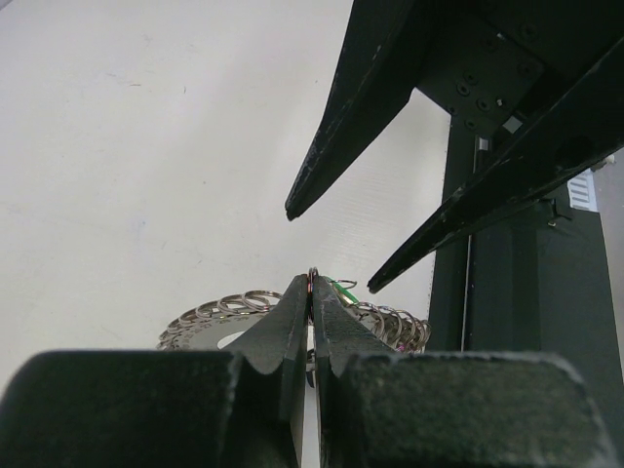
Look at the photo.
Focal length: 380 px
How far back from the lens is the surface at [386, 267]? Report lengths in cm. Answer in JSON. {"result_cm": 14}
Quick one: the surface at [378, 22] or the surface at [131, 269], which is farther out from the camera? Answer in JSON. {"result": "surface at [131, 269]"}
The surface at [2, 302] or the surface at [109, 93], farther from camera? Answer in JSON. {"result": "surface at [109, 93]"}
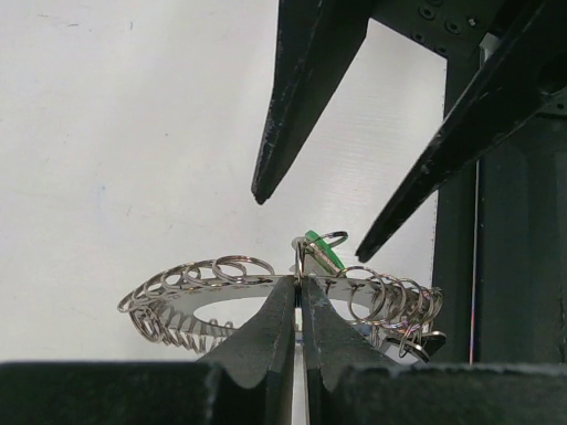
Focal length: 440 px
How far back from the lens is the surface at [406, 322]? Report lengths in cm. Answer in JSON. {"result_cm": 17}
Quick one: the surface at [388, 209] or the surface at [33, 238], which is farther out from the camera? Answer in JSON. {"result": "surface at [33, 238]"}
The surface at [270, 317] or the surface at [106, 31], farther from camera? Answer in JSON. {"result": "surface at [106, 31]"}
